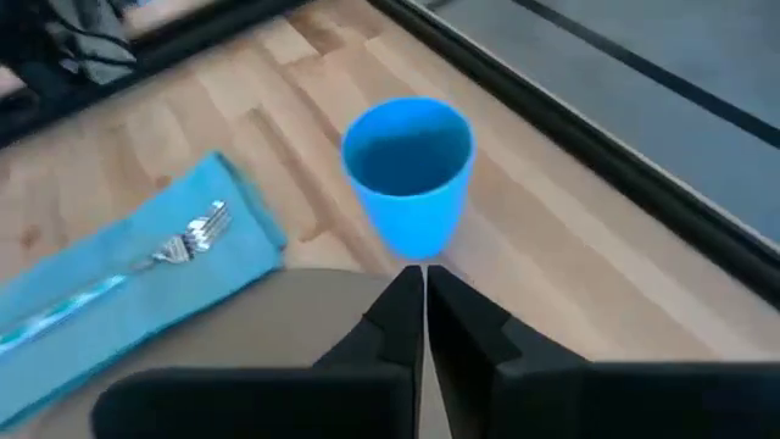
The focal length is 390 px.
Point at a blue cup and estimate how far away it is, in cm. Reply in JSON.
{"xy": [407, 144], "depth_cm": 27.3}
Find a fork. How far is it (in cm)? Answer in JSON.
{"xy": [183, 245], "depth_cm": 32.5}
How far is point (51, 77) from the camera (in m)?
0.42
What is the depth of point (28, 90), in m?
0.46
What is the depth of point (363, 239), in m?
0.32
